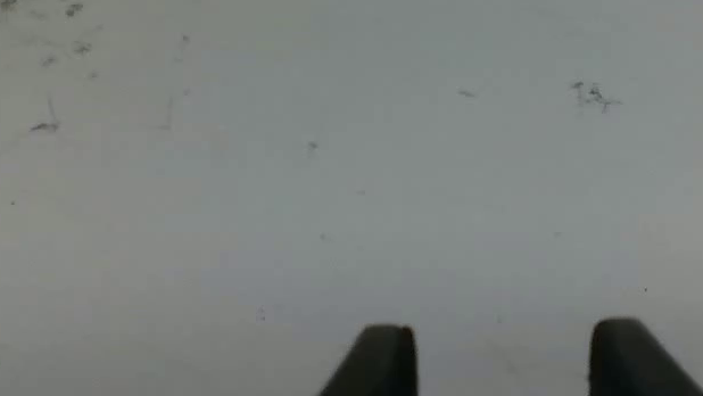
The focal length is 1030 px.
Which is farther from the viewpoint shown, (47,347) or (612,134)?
(612,134)

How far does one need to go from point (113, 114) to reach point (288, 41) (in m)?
0.05

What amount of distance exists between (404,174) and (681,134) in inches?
3.15

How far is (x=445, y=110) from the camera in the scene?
0.920 ft

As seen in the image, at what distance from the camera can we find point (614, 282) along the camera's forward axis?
0.807 feet

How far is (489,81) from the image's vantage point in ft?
0.95

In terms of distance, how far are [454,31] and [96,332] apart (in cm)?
13.6

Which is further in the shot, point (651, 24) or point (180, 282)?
point (651, 24)

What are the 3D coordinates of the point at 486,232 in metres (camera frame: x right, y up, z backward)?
(0.033, -0.009, -0.254)

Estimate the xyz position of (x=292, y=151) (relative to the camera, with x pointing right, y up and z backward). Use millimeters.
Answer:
(-15, 12, -268)

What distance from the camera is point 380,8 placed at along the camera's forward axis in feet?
1.01

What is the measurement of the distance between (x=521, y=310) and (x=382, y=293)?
0.107ft

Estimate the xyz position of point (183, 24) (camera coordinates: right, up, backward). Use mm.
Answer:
(-48, 50, -297)

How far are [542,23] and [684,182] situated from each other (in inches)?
2.75

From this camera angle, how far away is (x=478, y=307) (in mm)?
240

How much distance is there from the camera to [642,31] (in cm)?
30.7

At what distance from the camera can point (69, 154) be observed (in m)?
0.26

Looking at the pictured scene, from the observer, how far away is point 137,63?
0.29 m

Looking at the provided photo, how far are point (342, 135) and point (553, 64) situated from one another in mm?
69

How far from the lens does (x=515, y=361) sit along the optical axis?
23.2cm

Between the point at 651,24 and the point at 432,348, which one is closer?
the point at 432,348
